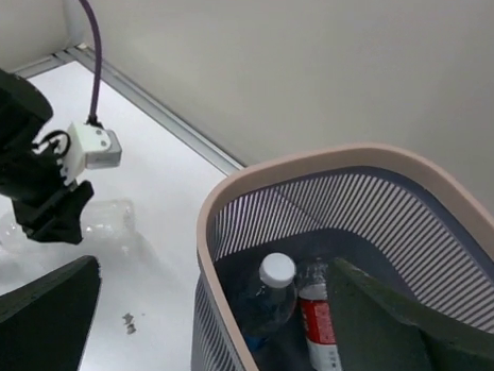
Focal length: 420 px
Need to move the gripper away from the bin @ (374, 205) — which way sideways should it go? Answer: Left.
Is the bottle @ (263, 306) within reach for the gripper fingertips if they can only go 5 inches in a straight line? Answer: Nope.
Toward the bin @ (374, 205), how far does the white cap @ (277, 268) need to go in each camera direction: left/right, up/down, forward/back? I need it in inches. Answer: 4.1 inches to the right / 2.3 inches up / 1.5 inches forward.
